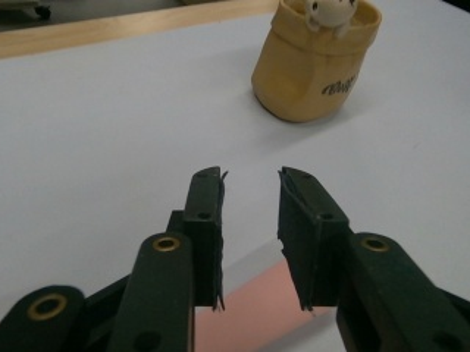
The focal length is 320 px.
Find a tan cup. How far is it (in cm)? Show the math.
Location: (309, 63)
Endpoints: (265, 39), (358, 72)
Size in pixels = √((358 − 265)² + (72 − 39)²) = 99 px
Actual size ≈ 7.4 cm
Depth = focal length × actual size / size in pixels = 320 × 7.4 / 99 = 23.9 cm
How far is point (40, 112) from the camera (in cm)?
23.4
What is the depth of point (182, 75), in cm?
28.8
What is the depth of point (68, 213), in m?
0.181
